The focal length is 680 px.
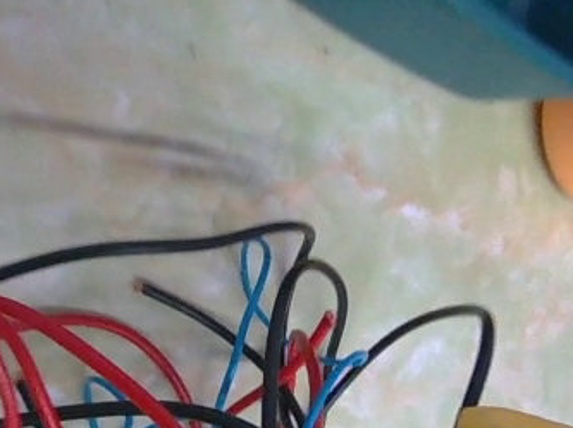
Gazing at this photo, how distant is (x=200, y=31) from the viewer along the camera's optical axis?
199 mm

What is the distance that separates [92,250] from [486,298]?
17.5cm

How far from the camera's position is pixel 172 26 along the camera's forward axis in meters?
0.193

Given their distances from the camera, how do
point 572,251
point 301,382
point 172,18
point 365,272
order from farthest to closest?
point 572,251 → point 365,272 → point 301,382 → point 172,18

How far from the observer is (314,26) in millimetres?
226

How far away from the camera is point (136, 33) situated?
0.609 feet

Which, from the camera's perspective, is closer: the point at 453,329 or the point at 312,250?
the point at 312,250

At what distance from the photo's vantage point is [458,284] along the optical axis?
0.278 meters

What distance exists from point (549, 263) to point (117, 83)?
8.64 inches

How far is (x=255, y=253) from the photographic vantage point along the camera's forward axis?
0.215 metres

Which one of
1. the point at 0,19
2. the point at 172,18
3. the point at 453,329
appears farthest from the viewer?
the point at 453,329

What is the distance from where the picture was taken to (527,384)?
0.310 meters

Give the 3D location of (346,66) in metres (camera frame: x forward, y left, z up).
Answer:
(0.237, -0.020, 0.051)

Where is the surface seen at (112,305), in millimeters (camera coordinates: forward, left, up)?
(184, 48, -25)

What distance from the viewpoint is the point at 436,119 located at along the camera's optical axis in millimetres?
267

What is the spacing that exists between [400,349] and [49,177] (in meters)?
0.148

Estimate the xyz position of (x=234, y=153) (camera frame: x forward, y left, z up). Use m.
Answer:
(0.208, 0.016, 0.019)

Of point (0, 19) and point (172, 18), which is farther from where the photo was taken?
point (172, 18)

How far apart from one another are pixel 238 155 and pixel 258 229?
0.024 m

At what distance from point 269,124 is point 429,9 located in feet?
0.199

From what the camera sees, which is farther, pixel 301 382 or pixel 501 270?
pixel 501 270

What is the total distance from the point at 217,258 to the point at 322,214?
4.4cm

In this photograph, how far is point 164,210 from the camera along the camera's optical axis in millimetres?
193
